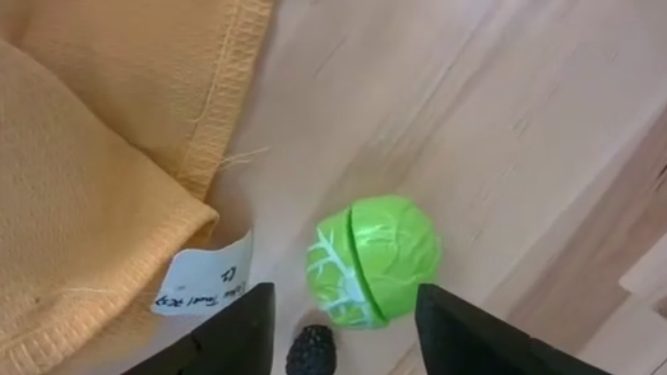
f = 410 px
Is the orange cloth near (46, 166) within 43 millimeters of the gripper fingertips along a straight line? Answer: no
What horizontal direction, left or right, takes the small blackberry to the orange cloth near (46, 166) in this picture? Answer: left
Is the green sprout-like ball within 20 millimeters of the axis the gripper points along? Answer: yes
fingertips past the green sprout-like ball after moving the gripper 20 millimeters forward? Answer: no
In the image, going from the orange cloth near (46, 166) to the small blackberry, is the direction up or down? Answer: down
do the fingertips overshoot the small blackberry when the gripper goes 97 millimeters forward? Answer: yes
